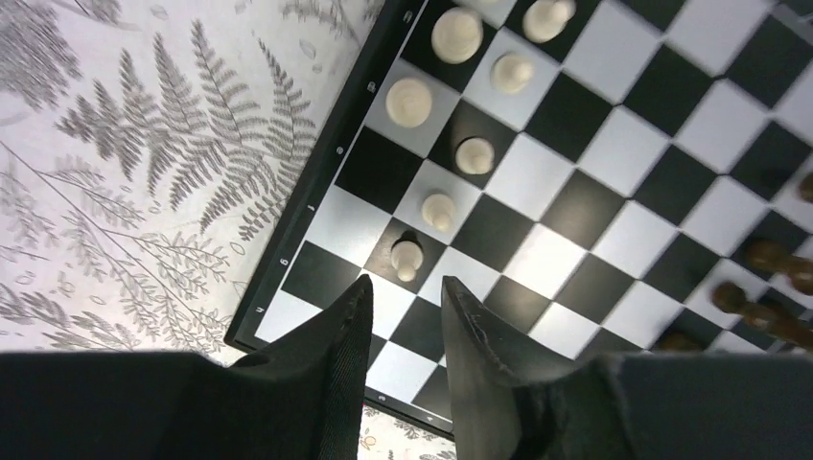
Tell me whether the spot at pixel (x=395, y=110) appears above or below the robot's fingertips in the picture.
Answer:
Above
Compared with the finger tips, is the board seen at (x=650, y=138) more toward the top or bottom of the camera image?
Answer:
Top
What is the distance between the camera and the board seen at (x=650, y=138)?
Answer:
7.4 inches
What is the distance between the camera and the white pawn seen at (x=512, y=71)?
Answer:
6.8 inches
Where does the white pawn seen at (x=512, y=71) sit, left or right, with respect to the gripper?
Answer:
Right
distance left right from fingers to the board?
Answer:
Right 4.4 inches
